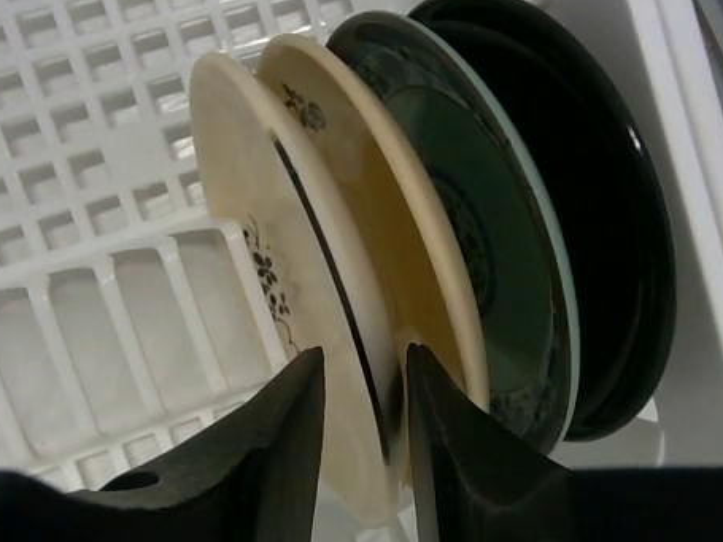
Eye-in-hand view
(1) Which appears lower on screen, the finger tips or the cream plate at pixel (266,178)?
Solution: The finger tips
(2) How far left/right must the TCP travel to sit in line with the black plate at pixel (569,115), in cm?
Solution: Right: 4.9 centimeters
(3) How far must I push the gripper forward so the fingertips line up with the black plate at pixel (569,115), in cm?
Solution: About 4.6 centimeters
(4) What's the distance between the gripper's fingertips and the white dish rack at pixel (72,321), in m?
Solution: About 0.168 meters
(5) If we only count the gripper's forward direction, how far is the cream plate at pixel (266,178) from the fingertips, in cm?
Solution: About 4.3 centimeters
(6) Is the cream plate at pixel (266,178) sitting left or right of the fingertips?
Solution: Left
